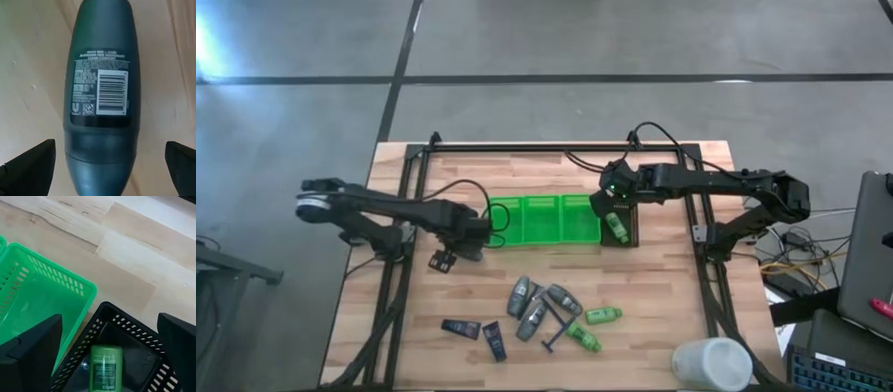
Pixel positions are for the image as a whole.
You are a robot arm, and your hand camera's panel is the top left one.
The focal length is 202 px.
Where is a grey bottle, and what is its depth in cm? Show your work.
Position in the image: (99, 93)
Opposite edges: (65, 99), (140, 102)
Apparent span = √((140 - 65)² + (102 - 99)²) = 75 px
Physical span ≈ 3.7 cm
Distance = focal length · physical span / apparent span = 202 · 3.7 / 75 = 10.0 cm
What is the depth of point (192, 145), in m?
0.15
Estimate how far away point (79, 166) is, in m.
0.10
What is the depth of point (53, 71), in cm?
12.7
